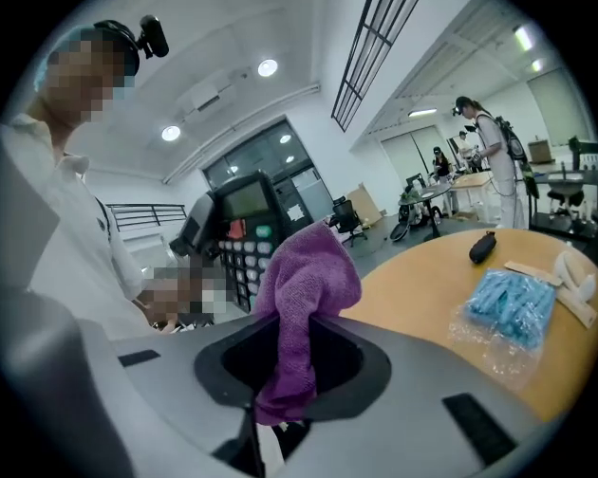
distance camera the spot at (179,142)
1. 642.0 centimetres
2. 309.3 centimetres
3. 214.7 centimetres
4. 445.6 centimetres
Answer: 2
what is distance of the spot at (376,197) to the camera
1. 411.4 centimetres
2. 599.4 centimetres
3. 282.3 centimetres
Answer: 1
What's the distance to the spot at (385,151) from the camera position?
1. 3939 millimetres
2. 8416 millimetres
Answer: 1
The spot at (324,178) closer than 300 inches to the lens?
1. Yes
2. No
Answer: 1
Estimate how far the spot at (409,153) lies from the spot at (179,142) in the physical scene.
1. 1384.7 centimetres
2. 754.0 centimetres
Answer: 2
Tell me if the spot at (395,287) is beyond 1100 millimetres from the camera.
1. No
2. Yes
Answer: 1
